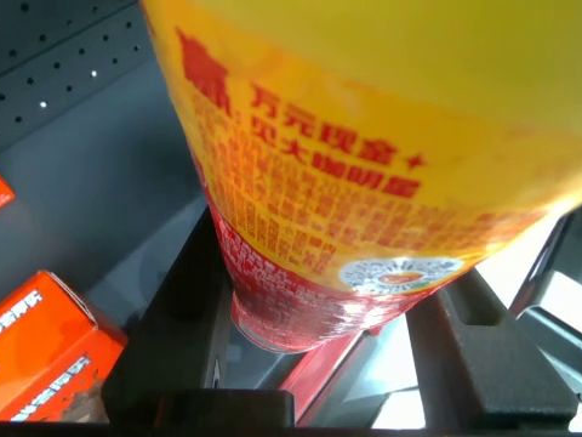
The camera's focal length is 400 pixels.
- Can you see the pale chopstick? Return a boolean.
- False
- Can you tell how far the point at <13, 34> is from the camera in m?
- 0.276 m
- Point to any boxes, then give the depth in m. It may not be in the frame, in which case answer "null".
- <4, 363>, 0.146 m
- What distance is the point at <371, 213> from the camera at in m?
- 0.044 m
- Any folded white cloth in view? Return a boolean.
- False
